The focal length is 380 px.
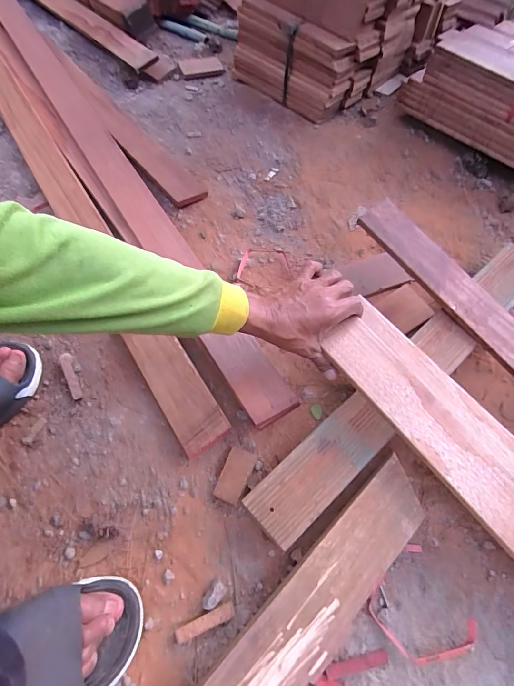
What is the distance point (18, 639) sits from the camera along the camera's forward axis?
341mm

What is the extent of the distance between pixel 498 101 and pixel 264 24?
502 mm

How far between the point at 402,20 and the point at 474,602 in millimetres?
1001

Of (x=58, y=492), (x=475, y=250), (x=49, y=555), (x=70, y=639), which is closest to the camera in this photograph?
(x=70, y=639)

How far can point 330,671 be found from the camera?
37.8 centimetres

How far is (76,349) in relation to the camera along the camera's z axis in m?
0.55

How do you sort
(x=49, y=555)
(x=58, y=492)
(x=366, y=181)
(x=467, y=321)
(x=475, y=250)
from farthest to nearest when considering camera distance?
(x=366, y=181), (x=475, y=250), (x=467, y=321), (x=58, y=492), (x=49, y=555)

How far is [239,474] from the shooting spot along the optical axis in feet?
1.52

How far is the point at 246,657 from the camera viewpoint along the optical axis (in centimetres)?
34.6

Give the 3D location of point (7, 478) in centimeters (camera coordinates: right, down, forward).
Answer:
(-31.2, 17.0, 47.2)

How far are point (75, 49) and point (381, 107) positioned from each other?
81.3cm

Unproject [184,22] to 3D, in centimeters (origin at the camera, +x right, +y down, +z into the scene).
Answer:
(-19.6, -86.8, 104.8)

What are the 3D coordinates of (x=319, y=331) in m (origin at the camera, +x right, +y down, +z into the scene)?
(0.069, -0.013, 0.428)

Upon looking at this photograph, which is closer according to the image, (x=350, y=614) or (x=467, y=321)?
(x=350, y=614)

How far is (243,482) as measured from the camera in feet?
1.50

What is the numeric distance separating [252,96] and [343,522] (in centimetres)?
90.7

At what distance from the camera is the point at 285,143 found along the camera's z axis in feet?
2.72

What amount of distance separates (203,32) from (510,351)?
3.664 ft

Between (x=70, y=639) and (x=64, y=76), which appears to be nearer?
(x=70, y=639)

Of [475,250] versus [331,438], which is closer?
[331,438]

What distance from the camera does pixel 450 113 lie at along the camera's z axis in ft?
2.50

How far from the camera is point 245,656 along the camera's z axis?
1.137ft

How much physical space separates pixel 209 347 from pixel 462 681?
0.45 m
